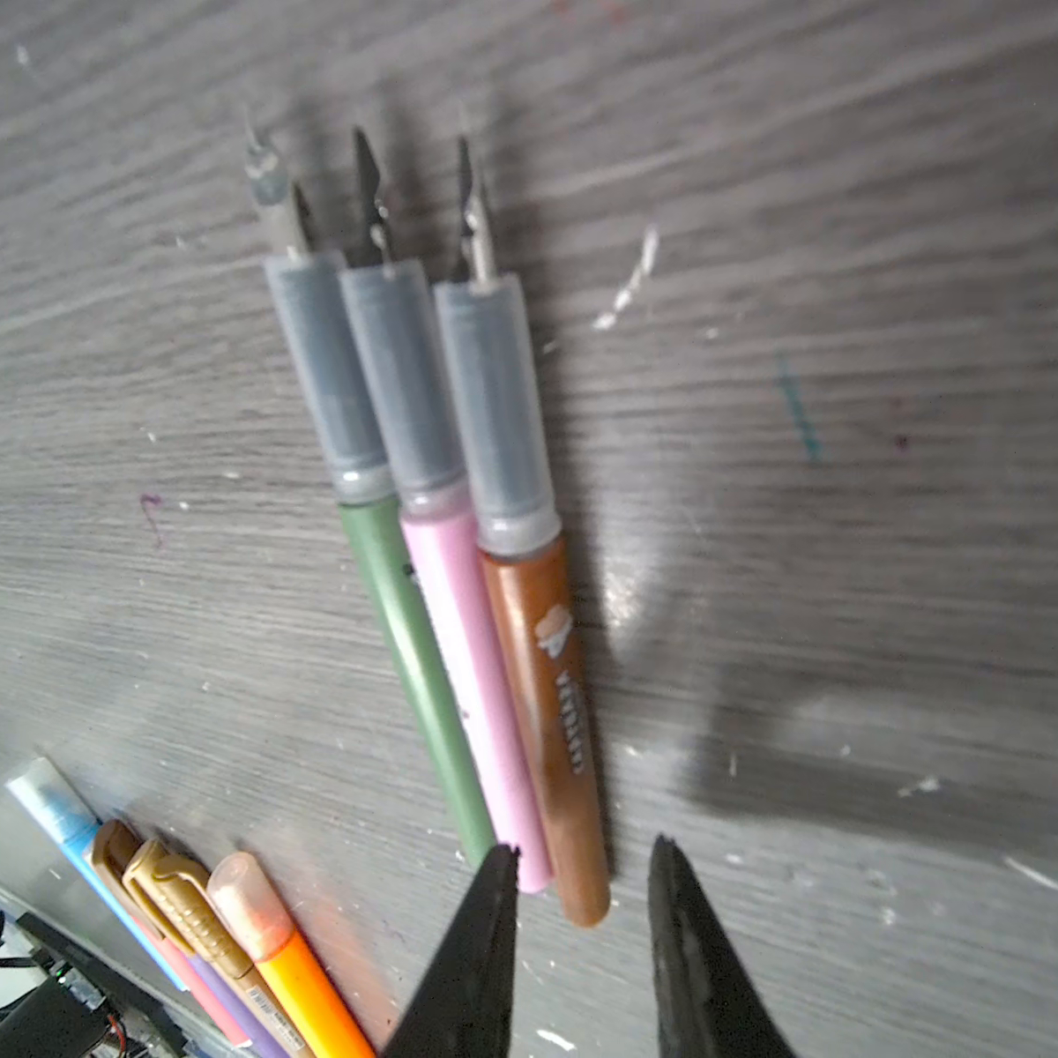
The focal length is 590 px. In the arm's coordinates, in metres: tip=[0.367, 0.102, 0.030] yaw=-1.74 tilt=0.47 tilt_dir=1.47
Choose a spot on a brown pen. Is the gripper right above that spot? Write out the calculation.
Brown pen: at (480, 302)
Spot straight below the gripper: (613, 813)
Offset right in the picture ≈ -0.015 m
Offset up in the picture ≈ 0.079 m
Picture right, in the arm's axes = (cos(yaw), sin(yaw)) = (cos(-1.74), sin(-1.74)) = (-0.168, -0.986)
Picture up, in the arm's axes = (-sin(yaw), cos(yaw)) = (0.986, -0.168)
Move = offset right × picture right + offset up × picture up = -0.015 × (-0.168, -0.986) + 0.079 × (0.986, -0.168) = (0.080, 0.002) m
New position = tip + move = (0.367, 0.102) + (0.080, 0.002) = (0.447, 0.104) m
Length of the move = √(0.080² + 0.002²) = 0.080 m
Lined up (within 0.02 m)? 0.080 ≥ 0.02, so no
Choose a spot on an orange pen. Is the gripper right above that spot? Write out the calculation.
Orange pen: at (251, 909)
Spot straight below the gripper: (613, 813)
Offset right in the picture ≈ -0.131 m
Offset up in the picture ≈ -0.114 m
Picture right, in the arm's axes = (cos(yaw), sin(yaw)) = (cos(-1.74), sin(-1.74)) = (-0.168, -0.986)
Picture up, in the arm's axes = (-sin(yaw), cos(yaw)) = (0.986, -0.168)
Move = offset right × picture right + offset up × picture up = -0.131 × (-0.168, -0.986) + (-0.114) × (0.986, -0.168) = (-0.090, 0.148) m
New position = tip + move = (0.367, 0.102) + (-0.090, 0.148) = (0.277, 0.250) m
Length of the move = √((-0.090)² + 0.148²) = 0.173 m
Lined up (within 0.02 m)? 0.173 ≥ 0.02, so no
